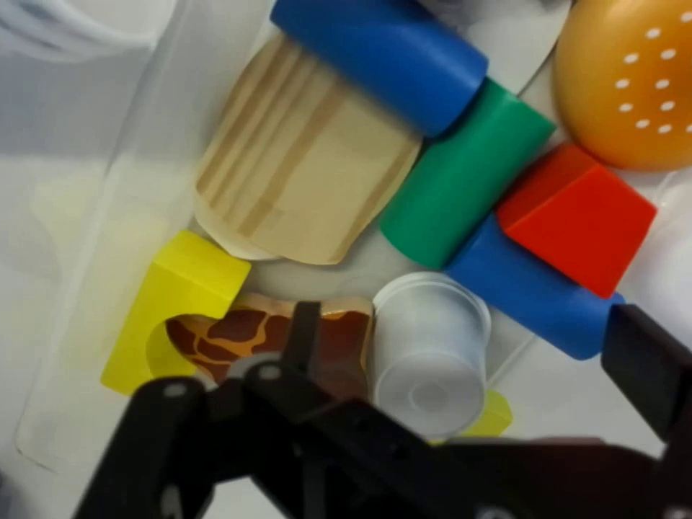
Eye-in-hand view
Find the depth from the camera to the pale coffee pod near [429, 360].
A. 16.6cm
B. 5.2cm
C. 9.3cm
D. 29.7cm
A
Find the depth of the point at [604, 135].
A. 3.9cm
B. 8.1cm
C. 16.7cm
C
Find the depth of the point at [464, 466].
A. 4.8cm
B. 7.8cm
B
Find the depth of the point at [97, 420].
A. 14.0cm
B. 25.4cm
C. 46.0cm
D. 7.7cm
B
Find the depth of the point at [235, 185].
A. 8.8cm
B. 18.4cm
B
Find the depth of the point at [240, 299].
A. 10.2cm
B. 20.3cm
B
